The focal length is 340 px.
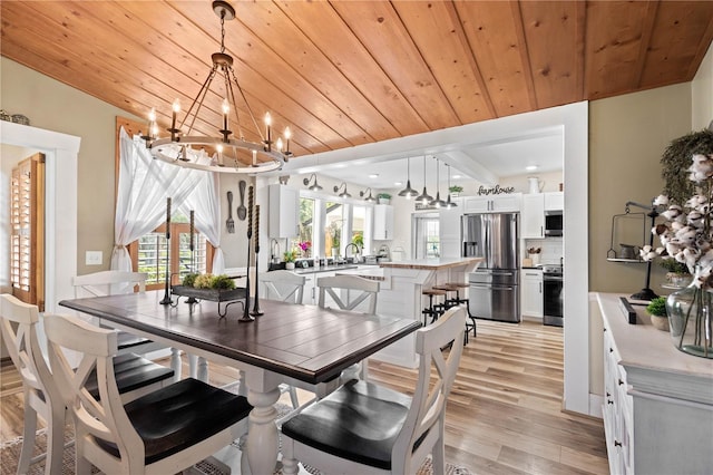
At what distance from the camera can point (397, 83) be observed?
8.32 ft

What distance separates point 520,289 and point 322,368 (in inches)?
208

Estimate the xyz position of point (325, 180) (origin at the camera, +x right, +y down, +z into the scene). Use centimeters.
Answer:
(-57, -108, 644)

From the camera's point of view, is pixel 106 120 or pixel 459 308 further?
pixel 106 120

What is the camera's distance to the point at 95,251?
3475 millimetres

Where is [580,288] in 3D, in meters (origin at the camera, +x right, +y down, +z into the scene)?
(1.67, 0.38, 2.55)

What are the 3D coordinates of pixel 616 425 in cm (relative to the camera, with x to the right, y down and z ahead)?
(115, 83, 151)

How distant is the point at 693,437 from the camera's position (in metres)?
0.96

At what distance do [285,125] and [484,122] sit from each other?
186cm

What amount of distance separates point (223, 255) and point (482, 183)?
4.43 meters

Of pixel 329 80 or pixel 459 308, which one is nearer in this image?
pixel 459 308

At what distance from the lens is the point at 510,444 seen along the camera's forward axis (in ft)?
7.15

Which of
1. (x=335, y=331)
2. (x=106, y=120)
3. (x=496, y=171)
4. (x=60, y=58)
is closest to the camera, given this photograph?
(x=335, y=331)

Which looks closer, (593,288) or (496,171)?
(593,288)

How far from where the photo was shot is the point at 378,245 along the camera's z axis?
309 inches

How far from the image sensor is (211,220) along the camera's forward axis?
4.25 meters

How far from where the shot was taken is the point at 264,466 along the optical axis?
1.32 meters

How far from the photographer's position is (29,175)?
11.2ft

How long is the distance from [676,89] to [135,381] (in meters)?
3.73

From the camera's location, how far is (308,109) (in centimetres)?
309

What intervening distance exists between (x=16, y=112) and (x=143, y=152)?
3.29 feet

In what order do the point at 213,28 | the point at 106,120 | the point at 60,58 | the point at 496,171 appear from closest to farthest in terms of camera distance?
the point at 213,28 → the point at 60,58 → the point at 106,120 → the point at 496,171

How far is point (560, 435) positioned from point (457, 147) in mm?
2373
